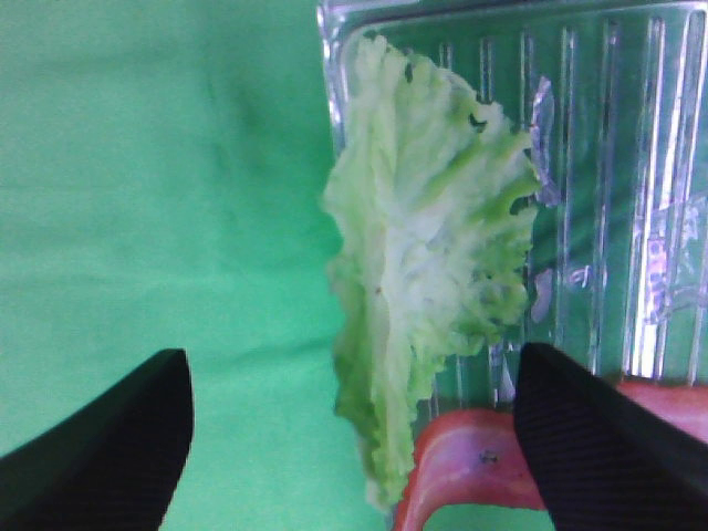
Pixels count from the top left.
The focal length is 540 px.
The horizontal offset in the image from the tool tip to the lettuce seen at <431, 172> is 25 millimetres to the right.
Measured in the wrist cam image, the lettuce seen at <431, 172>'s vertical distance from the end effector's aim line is 34 millimetres up.
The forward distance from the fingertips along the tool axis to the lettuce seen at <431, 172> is 57 millimetres.
